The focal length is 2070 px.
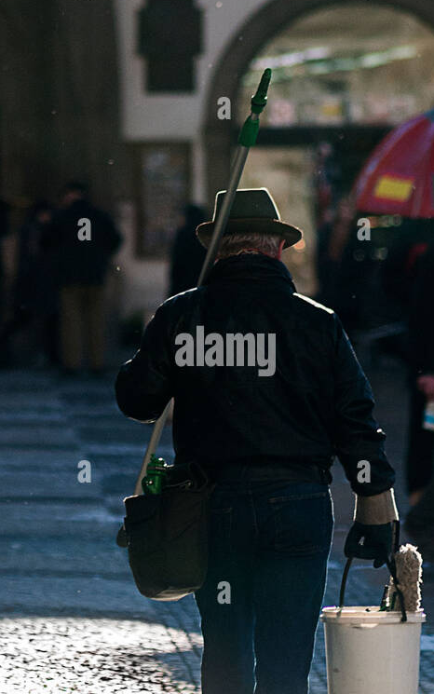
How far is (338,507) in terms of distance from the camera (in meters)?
11.8

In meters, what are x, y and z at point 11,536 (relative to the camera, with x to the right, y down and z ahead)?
(-1.07, 0.98, 10.74)

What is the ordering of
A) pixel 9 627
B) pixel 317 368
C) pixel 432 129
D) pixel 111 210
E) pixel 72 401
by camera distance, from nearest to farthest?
pixel 317 368, pixel 9 627, pixel 432 129, pixel 72 401, pixel 111 210

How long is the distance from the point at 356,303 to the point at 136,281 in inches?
147

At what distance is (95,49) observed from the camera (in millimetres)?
21927

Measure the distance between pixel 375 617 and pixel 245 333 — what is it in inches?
35.5

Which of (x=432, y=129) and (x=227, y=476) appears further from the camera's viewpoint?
(x=432, y=129)

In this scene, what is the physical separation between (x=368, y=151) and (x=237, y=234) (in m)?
17.5

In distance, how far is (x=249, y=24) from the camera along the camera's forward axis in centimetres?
2229

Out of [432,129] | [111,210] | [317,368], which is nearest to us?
[317,368]

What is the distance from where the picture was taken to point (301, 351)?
534cm

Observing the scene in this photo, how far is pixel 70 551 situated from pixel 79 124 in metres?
12.1

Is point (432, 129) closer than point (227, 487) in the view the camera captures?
No

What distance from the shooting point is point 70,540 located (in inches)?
419

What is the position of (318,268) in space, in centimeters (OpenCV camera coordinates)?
(105, -81, 2154)

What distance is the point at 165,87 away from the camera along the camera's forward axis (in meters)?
22.3

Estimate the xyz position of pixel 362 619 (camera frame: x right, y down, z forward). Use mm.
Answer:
(399, 744, 5655)

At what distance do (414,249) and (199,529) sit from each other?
23.0 feet

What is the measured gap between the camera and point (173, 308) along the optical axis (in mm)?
5457

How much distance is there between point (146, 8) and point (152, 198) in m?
2.01

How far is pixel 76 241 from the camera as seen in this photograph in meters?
19.0

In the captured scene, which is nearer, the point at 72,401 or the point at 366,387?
the point at 366,387

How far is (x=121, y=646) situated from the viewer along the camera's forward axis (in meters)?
8.02
